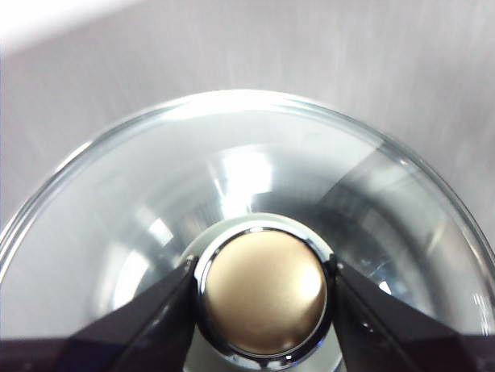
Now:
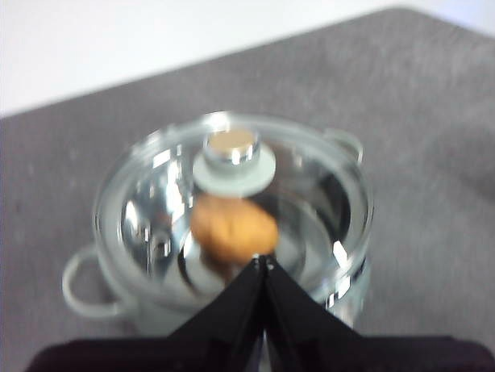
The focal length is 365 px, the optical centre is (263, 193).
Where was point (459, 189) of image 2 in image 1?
out of view
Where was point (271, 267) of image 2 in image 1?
on the gripper
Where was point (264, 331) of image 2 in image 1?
on the gripper
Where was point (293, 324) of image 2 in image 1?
on the gripper
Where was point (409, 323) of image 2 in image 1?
out of view
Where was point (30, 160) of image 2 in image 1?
out of view
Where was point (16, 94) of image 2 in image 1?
out of view
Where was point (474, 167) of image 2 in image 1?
out of view
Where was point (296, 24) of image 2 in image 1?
out of view
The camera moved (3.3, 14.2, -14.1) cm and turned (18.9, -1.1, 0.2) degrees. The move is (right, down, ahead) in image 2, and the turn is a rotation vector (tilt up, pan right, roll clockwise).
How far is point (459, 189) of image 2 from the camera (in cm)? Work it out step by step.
Same point in image 1: out of view, so can't triangulate
Estimated depth ≈ 51.3 cm
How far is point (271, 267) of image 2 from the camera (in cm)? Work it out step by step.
Same point in image 1: it moves with the camera, so can't triangulate
Estimated depth ≈ 11.8 cm
